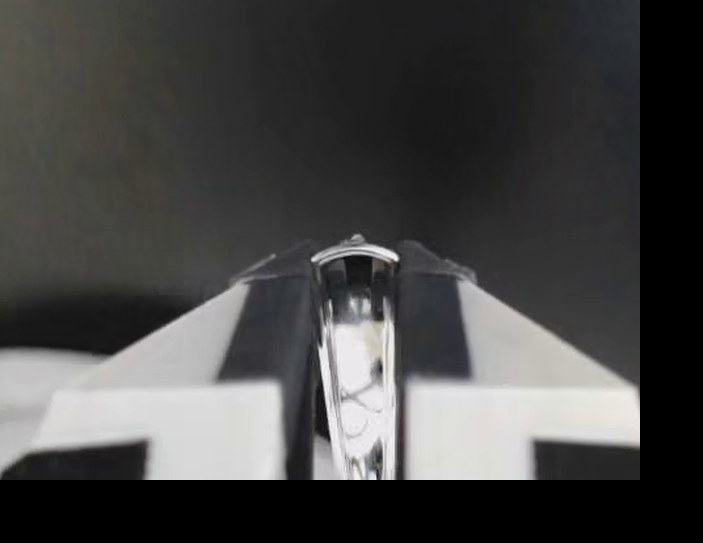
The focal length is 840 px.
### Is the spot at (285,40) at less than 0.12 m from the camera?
no

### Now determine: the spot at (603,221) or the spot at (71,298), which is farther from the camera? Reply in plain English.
It's the spot at (71,298).

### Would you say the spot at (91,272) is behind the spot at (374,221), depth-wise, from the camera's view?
yes

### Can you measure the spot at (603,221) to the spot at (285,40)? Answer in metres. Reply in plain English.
About 0.077 m apart.

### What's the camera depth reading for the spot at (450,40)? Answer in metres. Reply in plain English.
That's 0.170 m.

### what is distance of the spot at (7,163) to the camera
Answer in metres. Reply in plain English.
Estimated at 0.213 m.

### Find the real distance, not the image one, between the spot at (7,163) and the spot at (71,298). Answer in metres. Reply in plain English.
Looks like 0.038 m.

